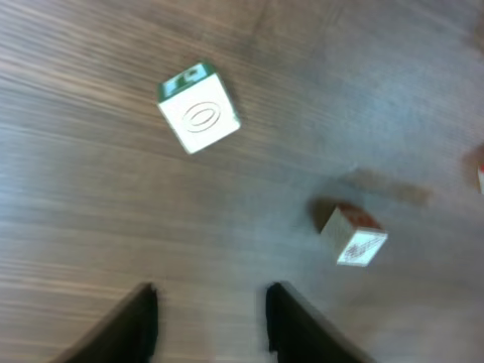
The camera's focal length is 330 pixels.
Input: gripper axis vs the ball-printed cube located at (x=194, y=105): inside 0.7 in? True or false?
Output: False.
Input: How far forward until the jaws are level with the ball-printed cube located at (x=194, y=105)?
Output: 3.2 in.
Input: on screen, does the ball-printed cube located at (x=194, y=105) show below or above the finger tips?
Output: Above.
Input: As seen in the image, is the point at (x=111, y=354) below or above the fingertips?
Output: Below.
